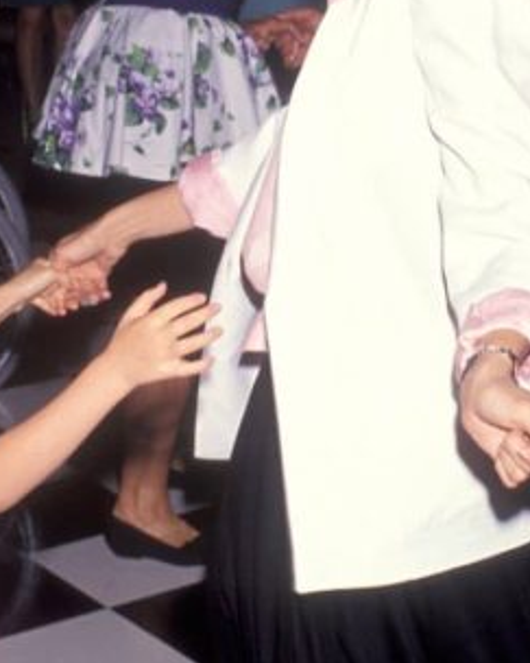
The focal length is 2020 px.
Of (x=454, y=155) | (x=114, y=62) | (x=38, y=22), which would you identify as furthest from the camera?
(x=38, y=22)

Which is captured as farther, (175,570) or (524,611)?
(175,570)

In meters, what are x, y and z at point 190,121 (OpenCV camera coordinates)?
(-0.13, -0.36, 3.48)

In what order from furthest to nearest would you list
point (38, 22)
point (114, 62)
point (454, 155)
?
1. point (38, 22)
2. point (114, 62)
3. point (454, 155)

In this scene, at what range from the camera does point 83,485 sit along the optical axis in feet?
12.9

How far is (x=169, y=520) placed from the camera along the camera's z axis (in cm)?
356

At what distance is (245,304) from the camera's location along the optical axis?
2.12m

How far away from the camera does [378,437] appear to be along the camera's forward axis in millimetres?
1877

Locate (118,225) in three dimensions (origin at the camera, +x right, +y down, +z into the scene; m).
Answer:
(-0.17, -0.12, 2.32)

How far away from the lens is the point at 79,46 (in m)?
3.57

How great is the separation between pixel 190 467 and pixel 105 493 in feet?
0.63

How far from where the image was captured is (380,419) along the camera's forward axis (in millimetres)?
1878

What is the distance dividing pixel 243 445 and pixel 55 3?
5464 mm

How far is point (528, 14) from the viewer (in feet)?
5.87

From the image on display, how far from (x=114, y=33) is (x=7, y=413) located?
1.10m

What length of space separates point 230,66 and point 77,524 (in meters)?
0.89

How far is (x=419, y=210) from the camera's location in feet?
6.08

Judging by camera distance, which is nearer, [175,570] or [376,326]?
[376,326]

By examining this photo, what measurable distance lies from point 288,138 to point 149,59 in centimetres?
161

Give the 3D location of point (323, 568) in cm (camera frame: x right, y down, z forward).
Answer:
(6, 22, 189)

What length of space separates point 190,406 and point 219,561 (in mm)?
2192

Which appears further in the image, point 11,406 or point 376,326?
point 11,406

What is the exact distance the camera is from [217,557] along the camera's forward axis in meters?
2.14
